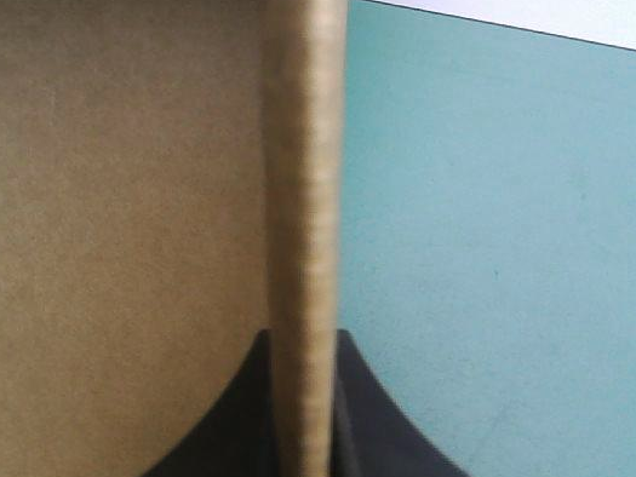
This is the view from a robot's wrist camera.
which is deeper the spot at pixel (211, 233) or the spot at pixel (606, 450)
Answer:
the spot at pixel (606, 450)
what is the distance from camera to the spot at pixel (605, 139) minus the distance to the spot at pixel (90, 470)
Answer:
269mm
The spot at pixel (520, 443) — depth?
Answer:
389mm
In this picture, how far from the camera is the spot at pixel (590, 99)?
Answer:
470mm
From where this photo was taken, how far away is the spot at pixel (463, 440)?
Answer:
392mm
